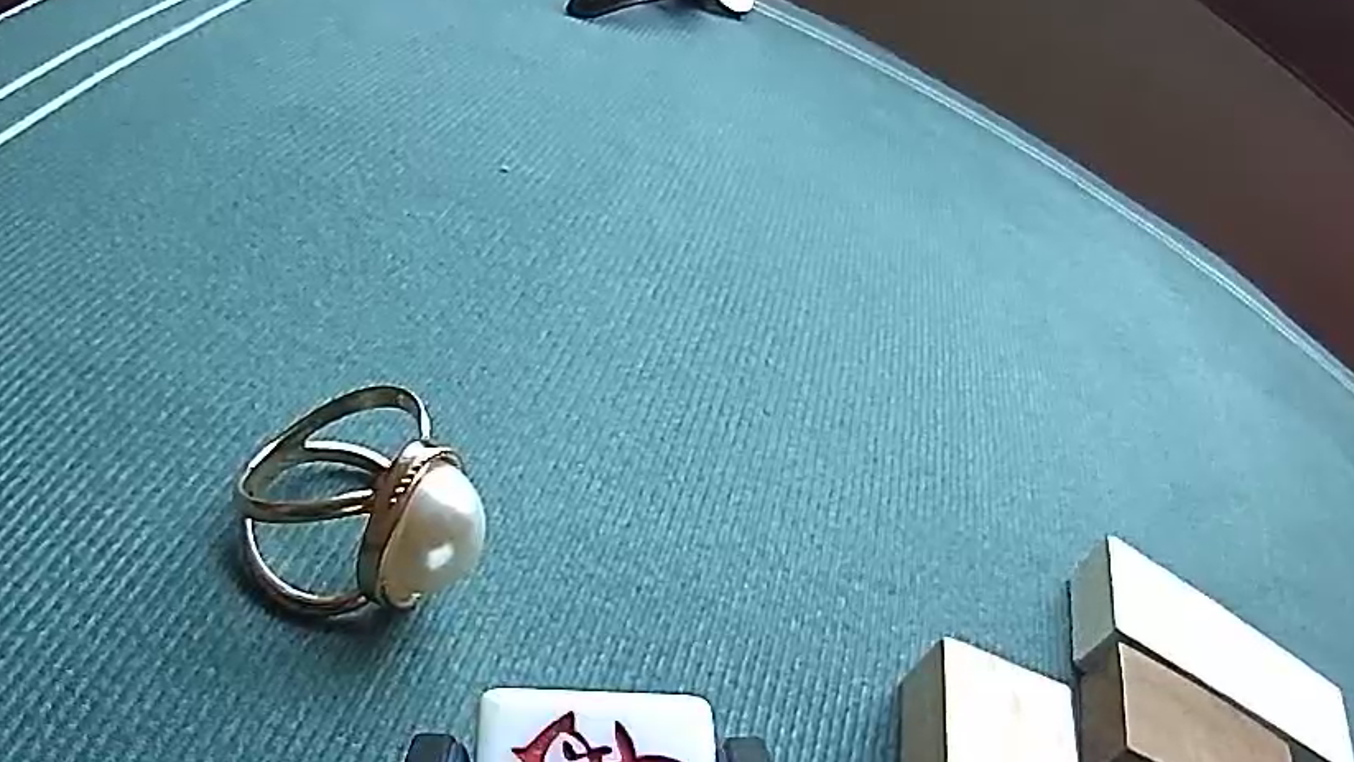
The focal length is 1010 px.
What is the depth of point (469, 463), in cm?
17.3
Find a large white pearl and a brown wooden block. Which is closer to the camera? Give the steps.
Large white pearl: pixel (436, 537), depth ≈ 13.8 cm
Brown wooden block: pixel (1159, 738), depth ≈ 16.9 cm
Depths: 13.8 < 16.9
Closer to the camera: large white pearl
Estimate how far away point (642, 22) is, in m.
0.36
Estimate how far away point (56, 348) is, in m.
0.16
